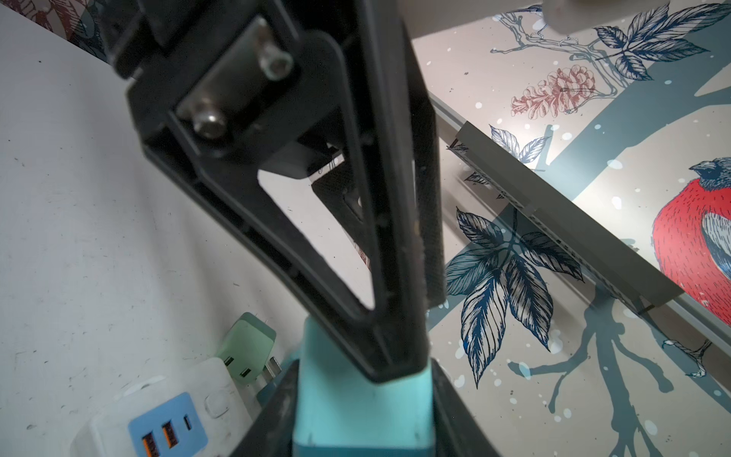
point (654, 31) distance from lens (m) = 0.538
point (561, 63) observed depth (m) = 0.607
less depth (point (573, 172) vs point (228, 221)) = point (228, 221)
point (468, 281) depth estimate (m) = 0.610
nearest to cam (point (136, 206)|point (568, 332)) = point (136, 206)
